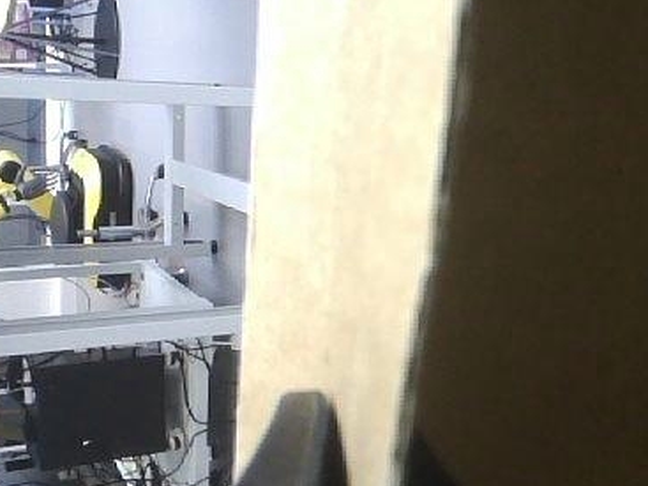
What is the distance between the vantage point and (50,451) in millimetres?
3916

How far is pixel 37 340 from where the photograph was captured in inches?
107.20

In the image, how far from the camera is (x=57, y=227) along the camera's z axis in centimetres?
540.2

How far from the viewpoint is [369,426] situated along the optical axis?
0.316ft

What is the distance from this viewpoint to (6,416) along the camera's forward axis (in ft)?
15.88

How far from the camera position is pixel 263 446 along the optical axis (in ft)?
0.33

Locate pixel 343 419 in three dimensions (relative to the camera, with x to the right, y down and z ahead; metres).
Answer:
(0.002, 0.021, 0.104)

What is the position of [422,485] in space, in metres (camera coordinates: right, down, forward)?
(0.010, 0.025, 0.090)

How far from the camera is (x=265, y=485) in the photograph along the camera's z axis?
0.09 meters

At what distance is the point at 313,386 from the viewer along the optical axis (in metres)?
0.11

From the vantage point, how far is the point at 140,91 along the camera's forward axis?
2520 millimetres
